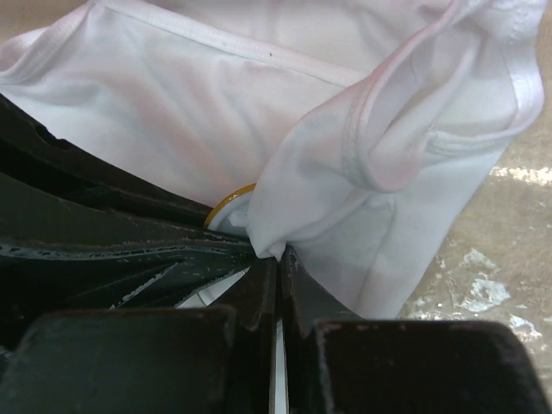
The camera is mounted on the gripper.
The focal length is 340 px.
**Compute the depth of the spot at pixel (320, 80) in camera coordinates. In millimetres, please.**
143 millimetres

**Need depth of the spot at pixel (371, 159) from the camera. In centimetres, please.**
10.2 centimetres

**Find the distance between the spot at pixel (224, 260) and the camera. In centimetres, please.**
12.5 centimetres

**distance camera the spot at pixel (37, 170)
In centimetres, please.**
8.0 centimetres

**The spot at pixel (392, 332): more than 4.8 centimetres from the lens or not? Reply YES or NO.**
NO

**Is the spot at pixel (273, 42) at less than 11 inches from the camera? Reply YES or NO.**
YES

